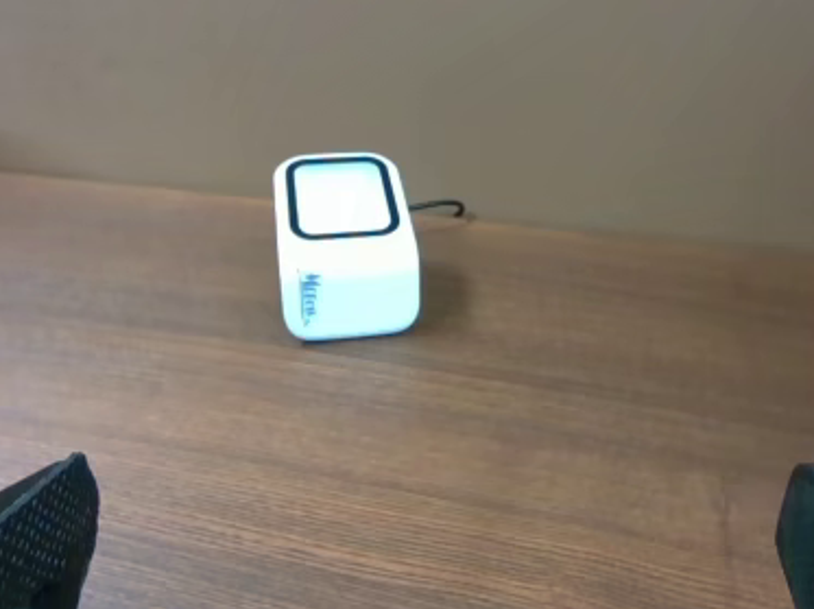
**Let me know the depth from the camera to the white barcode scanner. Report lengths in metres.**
0.467 m

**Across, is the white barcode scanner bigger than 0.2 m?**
No

